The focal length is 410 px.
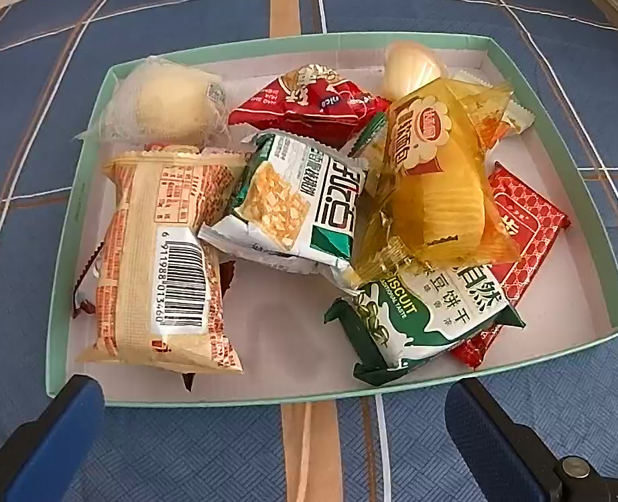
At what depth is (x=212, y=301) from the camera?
149mm

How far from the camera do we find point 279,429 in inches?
6.85

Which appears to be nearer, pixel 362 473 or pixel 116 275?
pixel 116 275

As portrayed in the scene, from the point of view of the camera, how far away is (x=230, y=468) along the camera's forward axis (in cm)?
16.5

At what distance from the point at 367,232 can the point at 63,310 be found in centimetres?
15.0

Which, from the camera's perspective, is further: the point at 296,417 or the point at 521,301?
the point at 521,301

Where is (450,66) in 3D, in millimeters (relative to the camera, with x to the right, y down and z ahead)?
(112, -142, 283)

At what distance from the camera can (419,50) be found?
236 millimetres

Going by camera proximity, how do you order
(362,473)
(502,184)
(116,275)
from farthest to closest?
1. (502,184)
2. (362,473)
3. (116,275)

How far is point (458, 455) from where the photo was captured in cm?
16.6

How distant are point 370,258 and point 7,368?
0.672ft

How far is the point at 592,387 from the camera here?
17.7cm

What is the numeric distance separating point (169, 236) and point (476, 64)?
0.886ft

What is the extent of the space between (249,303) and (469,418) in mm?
131

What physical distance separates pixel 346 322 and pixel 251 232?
0.220ft

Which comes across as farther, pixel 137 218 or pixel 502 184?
pixel 502 184

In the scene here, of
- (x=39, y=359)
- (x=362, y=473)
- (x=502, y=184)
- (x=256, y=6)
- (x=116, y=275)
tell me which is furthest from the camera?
(x=256, y=6)

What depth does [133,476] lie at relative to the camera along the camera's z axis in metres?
0.160

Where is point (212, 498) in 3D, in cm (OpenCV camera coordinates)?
(-4.1, 11.1, 15.7)

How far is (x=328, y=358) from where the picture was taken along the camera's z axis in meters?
0.188

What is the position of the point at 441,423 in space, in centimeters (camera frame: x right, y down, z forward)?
(6.3, 8.0, 17.4)

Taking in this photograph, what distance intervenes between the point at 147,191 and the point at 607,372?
0.251 meters

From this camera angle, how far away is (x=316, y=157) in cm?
17.9
